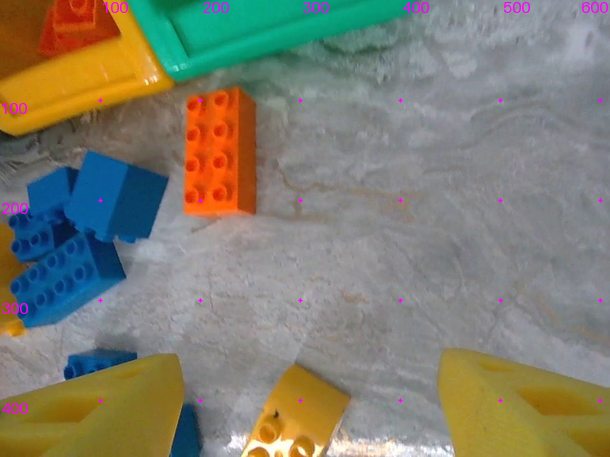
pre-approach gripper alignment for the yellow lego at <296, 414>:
Left: 0.005 m, down: 0.069 m
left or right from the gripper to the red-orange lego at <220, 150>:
Left
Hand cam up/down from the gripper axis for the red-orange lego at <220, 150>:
Up
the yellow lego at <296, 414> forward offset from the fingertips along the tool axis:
0.041 m
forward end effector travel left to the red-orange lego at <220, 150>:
0.114 m
